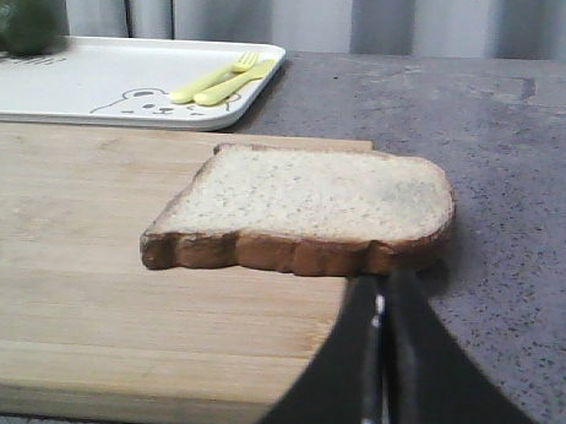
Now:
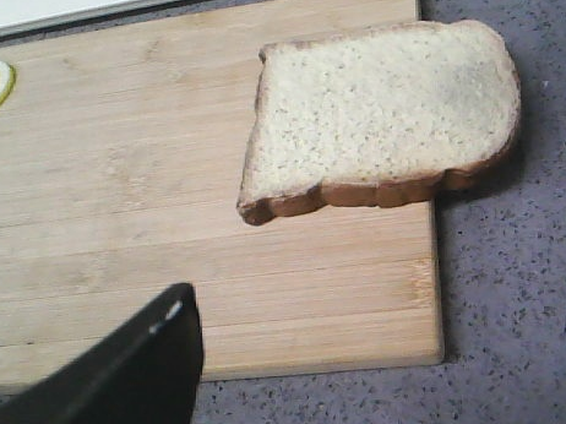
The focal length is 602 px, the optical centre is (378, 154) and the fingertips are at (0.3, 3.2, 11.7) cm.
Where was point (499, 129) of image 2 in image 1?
[430, 223]
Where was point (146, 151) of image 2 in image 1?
[63, 203]
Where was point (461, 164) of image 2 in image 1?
[387, 239]
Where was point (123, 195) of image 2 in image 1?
[17, 228]
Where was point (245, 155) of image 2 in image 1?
[169, 202]
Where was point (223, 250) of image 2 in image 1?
[105, 283]
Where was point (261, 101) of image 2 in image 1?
[203, 173]
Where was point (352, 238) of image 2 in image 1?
[254, 293]
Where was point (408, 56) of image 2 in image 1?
[355, 168]
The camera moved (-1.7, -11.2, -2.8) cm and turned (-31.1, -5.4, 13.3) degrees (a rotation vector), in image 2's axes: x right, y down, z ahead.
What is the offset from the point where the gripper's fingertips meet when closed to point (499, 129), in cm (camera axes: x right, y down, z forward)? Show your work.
Same point in image 1: (430, 223)
Lens distortion: small
Without the rotation = (430, 223) rotated by (31.1, 5.4, -13.3) degrees = (471, -143)
Disparity in y = -143 - 129 = -272 px
Pixels from centre = -143 - 154 = -297 px
Depth = (focal length * move down - pixels from centre * move ahead) / disparity = (602 * (-11.2) - (-297) * (-2.8)) / (-272) = (-6742.4 - 831.6) / (-272) = -7574 / (-272) = 27.8 cm
Right of the camera = (x - centre x) * depth / focal length = (499 - 378) * 27.8 / 602 = 5.6 cm
Down from the camera = (y - centre y) * depth / focal length = (129 - 154) * 27.8 / 602 = -1.2 cm
Offset = (right, down, depth) - fingertips = (5.6, -1.2, 27.8) - (0.3, 3.2, 11.7) = (5.3, -4.4, 16.1) cm
Would the fingertips close on that exact spot? no
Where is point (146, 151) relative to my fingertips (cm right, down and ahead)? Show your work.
Same point in image 1: (63, 203)
Lens distortion: small
Without the rotation = (63, 203) rotated by (31.1, 5.4, -13.3) degrees = (93, -64)
Disparity in y = -64 - 151 = -215 px
Pixels from centre = -64 - 154 = -218 px
Depth = (focal length * move down - pixels from centre * move ahead) / disparity = (602 * (-11.2) - (-218) * (-2.8)) / (-215) = (-6742.4 - 610.4) / (-215) = -7352.8 / (-215) = 34.2 cm
Right of the camera = (x - centre x) * depth / focal length = (146 - 378) * 34.2 / 602 = -13.2 cm
Down from the camera = (y - centre y) * depth / focal length = (151 - 154) * 34.2 / 602 = -0.2 cm
Offset = (right, down, depth) - fingertips = (-13.2, -0.2, 34.2) - (0.3, 3.2, 11.7) = (-13.5, -3.4, 22.5) cm
Would the fingertips close on that exact spot? no
